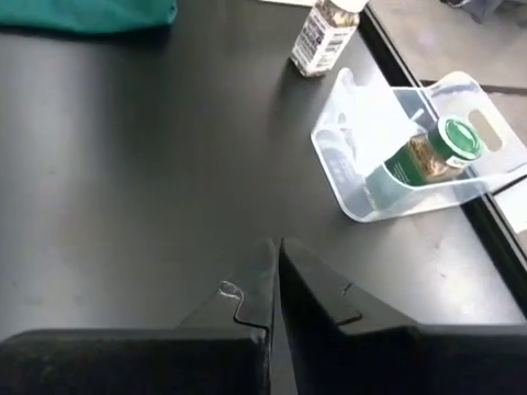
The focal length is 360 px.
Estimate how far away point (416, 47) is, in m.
2.336
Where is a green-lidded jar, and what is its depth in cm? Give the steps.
Position in the image: (432, 159)
Edge pixels: (373, 198), (475, 129)
Span in the image = √((475 − 373)² + (198 − 129)²) = 123 px
True span ≈ 10.3 cm
Depth = focal length × true span ÷ span in the image = 360 × 10.3 ÷ 123 = 30.1 cm
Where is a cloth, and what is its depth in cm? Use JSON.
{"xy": [73, 15], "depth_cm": 36.9}
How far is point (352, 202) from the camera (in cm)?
34.9
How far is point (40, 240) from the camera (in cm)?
26.4
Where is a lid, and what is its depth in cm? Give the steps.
Position in the image: (453, 138)
Edge pixels: (438, 125), (476, 158)
Span in the image = √((476 − 438)² + (158 − 125)²) = 50 px
True span ≈ 4.0 cm
Depth = focal length × true span ÷ span in the image = 360 × 4.0 ÷ 50 = 28.8 cm
